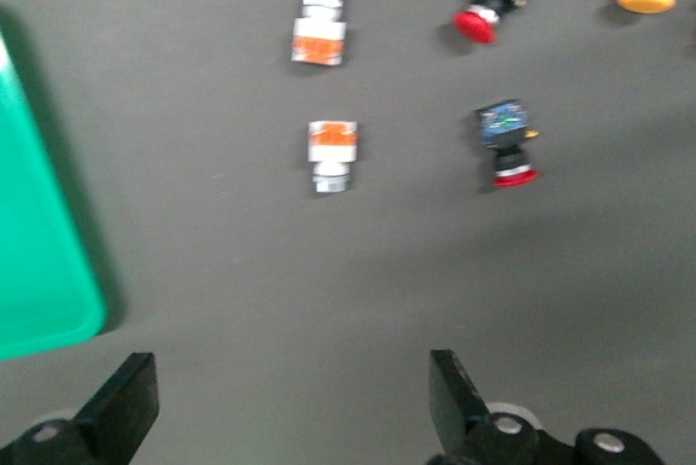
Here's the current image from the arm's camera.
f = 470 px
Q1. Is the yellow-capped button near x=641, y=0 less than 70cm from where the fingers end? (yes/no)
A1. yes

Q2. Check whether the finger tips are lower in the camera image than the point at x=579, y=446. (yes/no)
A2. No.

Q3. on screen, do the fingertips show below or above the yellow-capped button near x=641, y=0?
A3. In the photo, the fingertips are below the yellow-capped button near x=641, y=0.

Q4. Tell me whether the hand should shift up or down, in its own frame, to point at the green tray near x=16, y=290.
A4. Shift down.

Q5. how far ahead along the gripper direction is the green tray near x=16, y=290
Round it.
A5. About 0.31m along the axis.

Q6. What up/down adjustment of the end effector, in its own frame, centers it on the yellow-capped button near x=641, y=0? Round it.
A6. You'd move 0.22m up.

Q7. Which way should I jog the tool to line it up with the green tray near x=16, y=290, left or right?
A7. It's left for the green tray near x=16, y=290.

